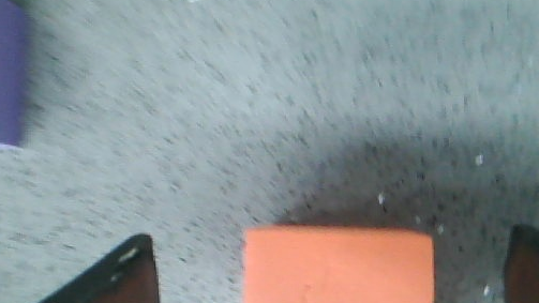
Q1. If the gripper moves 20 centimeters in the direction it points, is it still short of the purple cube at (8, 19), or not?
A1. no

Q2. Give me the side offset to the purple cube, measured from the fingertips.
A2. 13.8 centimeters to the left

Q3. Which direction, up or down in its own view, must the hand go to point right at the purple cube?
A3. up

